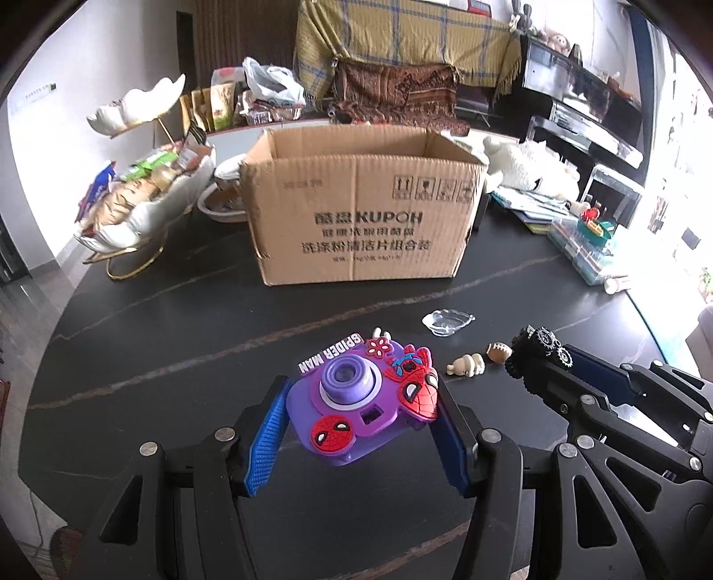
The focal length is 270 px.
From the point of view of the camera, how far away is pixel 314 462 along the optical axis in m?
0.20

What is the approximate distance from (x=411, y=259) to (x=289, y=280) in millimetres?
141

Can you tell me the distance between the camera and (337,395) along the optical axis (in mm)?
99

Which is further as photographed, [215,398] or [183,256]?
[183,256]

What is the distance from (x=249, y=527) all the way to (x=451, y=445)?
0.19 meters

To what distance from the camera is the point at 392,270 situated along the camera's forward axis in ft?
1.03

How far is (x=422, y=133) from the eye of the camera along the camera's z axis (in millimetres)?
312

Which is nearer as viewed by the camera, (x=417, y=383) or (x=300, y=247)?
(x=417, y=383)

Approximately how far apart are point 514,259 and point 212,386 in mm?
435

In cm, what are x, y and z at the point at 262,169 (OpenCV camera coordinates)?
(-8.1, -12.0, 20.3)

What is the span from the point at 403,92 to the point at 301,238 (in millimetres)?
1482

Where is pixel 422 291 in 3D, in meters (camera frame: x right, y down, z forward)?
(0.077, -0.022, 0.320)

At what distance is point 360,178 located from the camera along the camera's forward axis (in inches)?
8.72

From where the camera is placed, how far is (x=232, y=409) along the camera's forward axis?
222 millimetres

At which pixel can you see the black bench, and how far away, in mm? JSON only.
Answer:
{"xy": [179, 346], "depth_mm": 261}

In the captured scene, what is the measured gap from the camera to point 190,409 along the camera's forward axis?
217 millimetres

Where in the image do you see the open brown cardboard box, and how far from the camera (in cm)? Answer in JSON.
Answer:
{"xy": [362, 210], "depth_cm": 24.8}

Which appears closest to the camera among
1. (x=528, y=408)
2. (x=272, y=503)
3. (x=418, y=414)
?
(x=418, y=414)

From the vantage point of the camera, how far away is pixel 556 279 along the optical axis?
0.35 m
